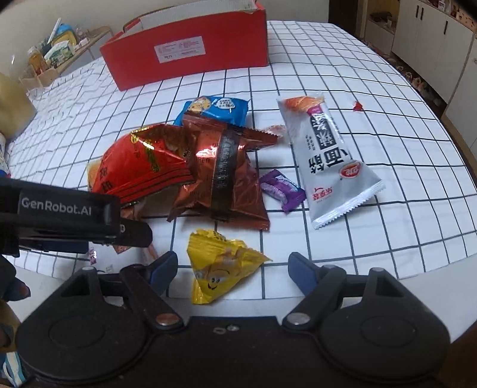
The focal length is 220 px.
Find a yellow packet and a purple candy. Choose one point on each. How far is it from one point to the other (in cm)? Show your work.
Yellow packet: at (220, 265), depth: about 12.4 cm
Purple candy: at (281, 189), depth: about 18.4 cm
Gap across the image: about 6.7 cm
Depth gap = 18.4 - 12.4 = 6.0 cm
Distance = sqrt(gap across the image^2 + depth gap^2) = sqrt(6.7^2 + 6.0^2) = 9.0 cm
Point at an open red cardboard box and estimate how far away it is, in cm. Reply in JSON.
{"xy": [185, 56], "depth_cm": 28.9}
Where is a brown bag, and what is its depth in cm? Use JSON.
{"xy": [223, 175], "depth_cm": 15.3}
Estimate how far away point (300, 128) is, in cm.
17.8
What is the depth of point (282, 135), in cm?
21.2
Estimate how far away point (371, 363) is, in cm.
3.4
